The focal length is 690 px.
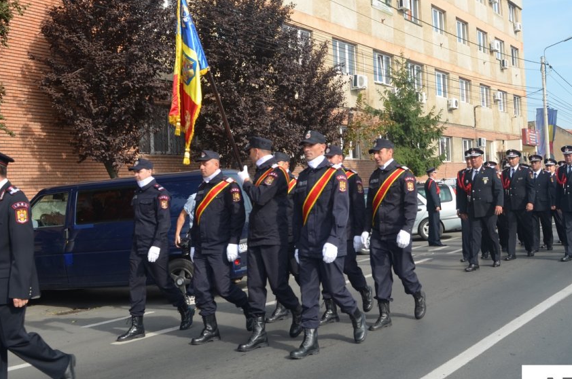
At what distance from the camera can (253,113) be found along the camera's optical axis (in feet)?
55.9

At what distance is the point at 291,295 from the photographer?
698cm

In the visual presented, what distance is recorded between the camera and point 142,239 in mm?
7537

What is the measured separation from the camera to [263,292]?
6.77 metres

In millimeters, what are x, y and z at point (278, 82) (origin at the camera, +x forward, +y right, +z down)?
(18178, -203, -2823)

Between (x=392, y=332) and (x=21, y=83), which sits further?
(x=21, y=83)

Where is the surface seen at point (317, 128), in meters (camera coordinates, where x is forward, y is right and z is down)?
(19.23, 0.89, -1.72)

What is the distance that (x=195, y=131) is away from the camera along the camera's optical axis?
17790 millimetres

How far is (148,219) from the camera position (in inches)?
298

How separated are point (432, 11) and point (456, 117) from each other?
583 centimetres

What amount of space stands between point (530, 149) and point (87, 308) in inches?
1713

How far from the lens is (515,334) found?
6639 millimetres

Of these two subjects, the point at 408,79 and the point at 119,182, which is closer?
the point at 119,182

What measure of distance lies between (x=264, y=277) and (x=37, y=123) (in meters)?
10.9

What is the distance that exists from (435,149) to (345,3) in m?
7.06

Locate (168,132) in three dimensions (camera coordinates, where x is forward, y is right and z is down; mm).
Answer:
(19279, -3250, -1596)

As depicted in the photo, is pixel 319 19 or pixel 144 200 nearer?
pixel 144 200

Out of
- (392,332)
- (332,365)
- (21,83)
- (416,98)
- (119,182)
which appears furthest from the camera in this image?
(416,98)

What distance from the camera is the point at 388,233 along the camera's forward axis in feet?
24.2

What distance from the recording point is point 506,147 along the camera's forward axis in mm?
44604

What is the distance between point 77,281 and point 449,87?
3043 centimetres

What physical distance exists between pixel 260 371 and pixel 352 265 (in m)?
2.42

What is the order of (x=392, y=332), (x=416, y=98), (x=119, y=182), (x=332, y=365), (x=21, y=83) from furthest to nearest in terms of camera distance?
(x=416, y=98)
(x=21, y=83)
(x=119, y=182)
(x=392, y=332)
(x=332, y=365)
